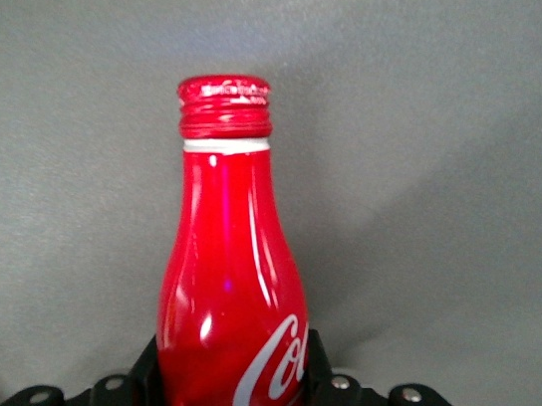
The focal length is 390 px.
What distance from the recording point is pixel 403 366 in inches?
6.49

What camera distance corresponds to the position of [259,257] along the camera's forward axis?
0.372 feet

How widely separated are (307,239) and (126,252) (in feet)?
0.24

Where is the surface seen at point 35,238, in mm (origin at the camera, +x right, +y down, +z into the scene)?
(-96, 14, 152)

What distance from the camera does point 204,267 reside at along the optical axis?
111mm

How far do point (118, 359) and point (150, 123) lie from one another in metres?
0.10

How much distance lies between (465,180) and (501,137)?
2.0 centimetres

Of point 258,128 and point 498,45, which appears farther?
point 498,45

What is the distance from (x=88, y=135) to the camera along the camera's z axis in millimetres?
146

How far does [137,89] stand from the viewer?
0.471ft

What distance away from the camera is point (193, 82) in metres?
0.11

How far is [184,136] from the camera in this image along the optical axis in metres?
0.12

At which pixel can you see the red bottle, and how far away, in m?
(228, 296), 0.110 m

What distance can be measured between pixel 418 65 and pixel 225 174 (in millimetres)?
87

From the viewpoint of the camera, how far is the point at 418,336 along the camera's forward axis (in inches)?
6.40

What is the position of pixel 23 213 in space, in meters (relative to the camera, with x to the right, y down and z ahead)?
(-0.100, 0.004, 0.150)

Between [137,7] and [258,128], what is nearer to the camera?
[258,128]

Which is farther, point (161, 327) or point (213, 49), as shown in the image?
point (213, 49)
